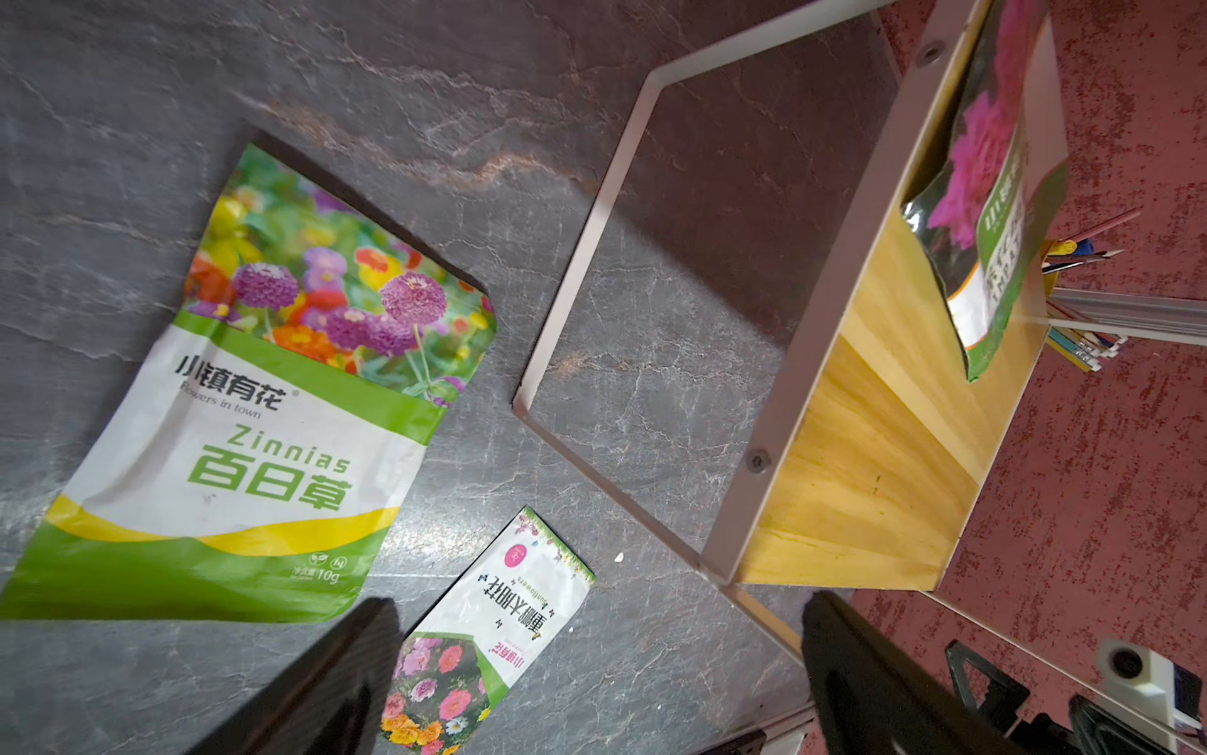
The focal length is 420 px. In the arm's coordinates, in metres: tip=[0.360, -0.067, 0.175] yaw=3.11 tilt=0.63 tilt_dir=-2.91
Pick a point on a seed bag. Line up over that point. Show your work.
Seed bag: at (224, 509)
Where the gripper would land: (424, 400)
Offset right in the image: about -0.084 m
Offset up in the image: about -0.030 m
Image right, in the arm's axes = (cos(yaw), sin(yaw)) = (cos(3.11), sin(3.11)) = (-1.000, 0.032)
Image up, in the arm's axes = (-sin(yaw), cos(yaw)) = (-0.032, -1.000)
Move = offset right * image right + offset up * image up = -0.084 * (-1.000, 0.032) + (-0.030) * (-0.032, -1.000) = (0.085, 0.027) m
Target = tip + move = (0.360, -0.067) + (0.085, 0.027) = (0.445, -0.040) m
Length of the move = sqrt(0.085^2 + 0.027^2) = 0.089 m
Lined up already (within 0.02 m)? 0.089 >= 0.02, so no
